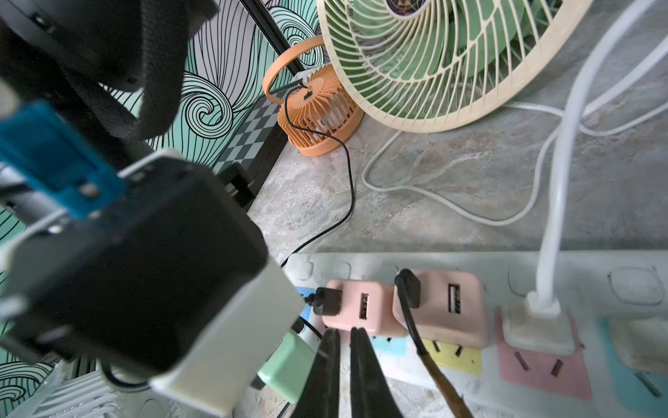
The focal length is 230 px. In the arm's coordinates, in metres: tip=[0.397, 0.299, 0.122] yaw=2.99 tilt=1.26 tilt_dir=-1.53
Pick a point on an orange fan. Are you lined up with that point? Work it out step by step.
Orange fan: pixel (323, 109)
Spot straight below the gripper: (409, 375)
Offset right in the image ≈ -0.051 m
Offset up in the image ≈ 0.293 m
Image right, in the arm's axes = (cos(yaw), sin(yaw)) = (cos(2.99), sin(2.99)) = (-0.989, 0.151)
Image up, in the arm's axes = (-sin(yaw), cos(yaw)) = (-0.151, -0.989)
Move = offset right * image right + offset up * image up = -0.051 * (-0.989, 0.151) + 0.293 * (-0.151, -0.989) = (0.006, -0.297) m
Goal = tip + move = (0.397, 0.299) + (0.006, -0.297) = (0.403, 0.002) m
Length of the move = sqrt(0.006^2 + (-0.297)^2) = 0.297 m
Lined up (within 0.02 m)? 0.297 >= 0.02, so no
